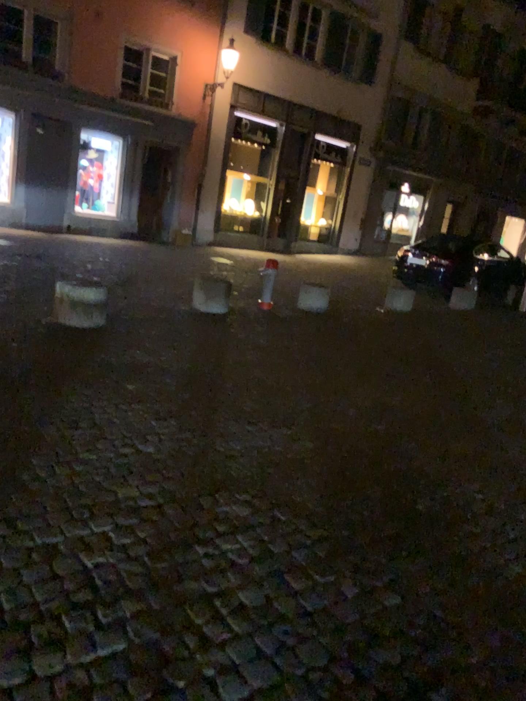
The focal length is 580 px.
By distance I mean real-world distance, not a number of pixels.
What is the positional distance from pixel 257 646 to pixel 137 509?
89 cm

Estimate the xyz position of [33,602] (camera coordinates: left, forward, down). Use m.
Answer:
(0.73, 1.86, 0.83)

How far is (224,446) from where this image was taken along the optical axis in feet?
10.7

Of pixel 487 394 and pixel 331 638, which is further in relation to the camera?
pixel 487 394

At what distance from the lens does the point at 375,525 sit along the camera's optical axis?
8.62ft

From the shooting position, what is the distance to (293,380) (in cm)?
472

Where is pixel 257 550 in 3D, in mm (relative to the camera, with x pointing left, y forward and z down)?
(18, 2297, 822)

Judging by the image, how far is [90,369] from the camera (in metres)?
4.17

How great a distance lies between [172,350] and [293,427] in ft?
5.41

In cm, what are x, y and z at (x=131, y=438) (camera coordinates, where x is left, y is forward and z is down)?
(72, 319, 52)

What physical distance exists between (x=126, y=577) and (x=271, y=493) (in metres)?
0.93

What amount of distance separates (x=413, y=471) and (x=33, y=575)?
2.10m

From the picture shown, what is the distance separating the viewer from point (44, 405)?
3451 mm

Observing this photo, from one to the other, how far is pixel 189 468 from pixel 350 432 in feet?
4.13

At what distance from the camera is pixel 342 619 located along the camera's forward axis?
1.96 m

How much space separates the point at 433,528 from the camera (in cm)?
267

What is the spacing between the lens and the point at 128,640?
174cm

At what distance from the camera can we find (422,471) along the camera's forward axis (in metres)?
3.31

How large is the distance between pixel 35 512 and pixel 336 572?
48.2 inches
